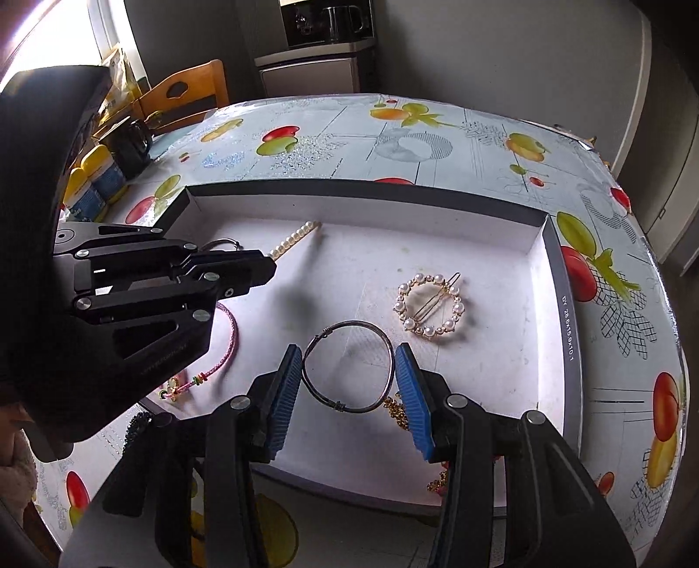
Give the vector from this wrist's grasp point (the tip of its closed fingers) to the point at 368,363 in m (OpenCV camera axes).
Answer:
(0.011, 0.005, 0.011)

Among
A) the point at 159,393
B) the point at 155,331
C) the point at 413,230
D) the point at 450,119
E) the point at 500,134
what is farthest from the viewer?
the point at 450,119

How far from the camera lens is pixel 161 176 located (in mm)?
330

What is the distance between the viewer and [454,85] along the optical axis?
34.56 inches

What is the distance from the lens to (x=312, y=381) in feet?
0.45

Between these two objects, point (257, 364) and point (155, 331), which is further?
point (257, 364)

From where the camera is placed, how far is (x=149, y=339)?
0.07m

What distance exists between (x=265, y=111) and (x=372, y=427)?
0.51m

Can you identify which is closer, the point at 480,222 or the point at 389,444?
the point at 389,444

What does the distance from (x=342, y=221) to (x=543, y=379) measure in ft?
0.56

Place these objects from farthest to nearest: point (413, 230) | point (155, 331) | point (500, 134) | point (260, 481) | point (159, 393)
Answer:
point (500, 134) > point (413, 230) > point (159, 393) > point (260, 481) > point (155, 331)

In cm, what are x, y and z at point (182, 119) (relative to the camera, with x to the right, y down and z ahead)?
(-47.3, -48.4, 55.6)

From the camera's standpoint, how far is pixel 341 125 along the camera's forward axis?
0.32 meters

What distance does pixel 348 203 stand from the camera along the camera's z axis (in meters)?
0.18

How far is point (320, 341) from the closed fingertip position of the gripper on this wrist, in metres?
0.03

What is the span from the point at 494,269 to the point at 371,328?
94 millimetres

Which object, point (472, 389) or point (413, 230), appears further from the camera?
point (413, 230)

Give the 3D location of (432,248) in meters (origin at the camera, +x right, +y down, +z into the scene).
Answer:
(0.059, -0.026, 0.177)

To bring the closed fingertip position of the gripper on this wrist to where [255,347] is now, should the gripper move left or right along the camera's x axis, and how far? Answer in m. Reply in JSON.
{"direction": "left", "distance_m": 0.055}

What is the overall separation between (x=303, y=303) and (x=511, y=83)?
130.7cm

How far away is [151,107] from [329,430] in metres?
0.96

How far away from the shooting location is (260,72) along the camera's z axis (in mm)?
757

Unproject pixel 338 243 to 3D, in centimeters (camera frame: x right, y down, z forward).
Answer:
(-0.5, -3.1, 18.9)

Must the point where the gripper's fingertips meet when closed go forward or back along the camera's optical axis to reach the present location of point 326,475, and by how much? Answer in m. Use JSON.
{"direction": "back", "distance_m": 0.020}

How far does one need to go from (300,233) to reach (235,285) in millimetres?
74

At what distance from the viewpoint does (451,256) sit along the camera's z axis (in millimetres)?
172

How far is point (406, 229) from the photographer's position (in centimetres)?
18.5
